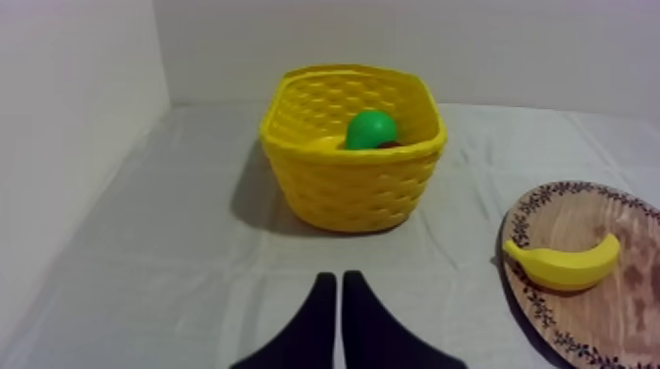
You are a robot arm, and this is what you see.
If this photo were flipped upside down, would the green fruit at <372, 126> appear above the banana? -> no
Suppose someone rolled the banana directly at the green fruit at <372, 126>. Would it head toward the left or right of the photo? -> left
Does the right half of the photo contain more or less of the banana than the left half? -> more
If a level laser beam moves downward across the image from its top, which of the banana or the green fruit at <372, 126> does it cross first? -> the green fruit
